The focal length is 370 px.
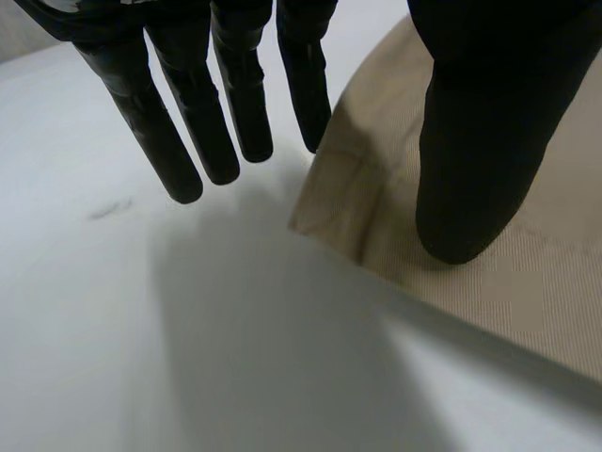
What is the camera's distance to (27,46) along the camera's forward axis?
2.011 ft

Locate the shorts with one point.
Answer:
(536, 282)
